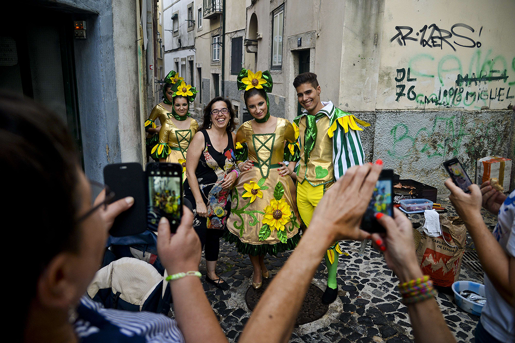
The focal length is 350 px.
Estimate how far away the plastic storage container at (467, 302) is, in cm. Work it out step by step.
Opposite edges: (469, 280), (469, 313)
Physical size ≈ 29.0 cm
Size in the image = 313 - 280 = 33 px
Distance from the camera = focal length · physical size / size in the image = 350 · 29.0 / 33 = 307.6 cm
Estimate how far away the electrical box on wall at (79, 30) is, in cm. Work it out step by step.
Opposite edges: (79, 20), (79, 38)
Physical size ≈ 18.5 cm
Size in the image = 38 - 20 = 18 px
Distance from the camera = focal length · physical size / size in the image = 350 · 18.5 / 18 = 359.7 cm
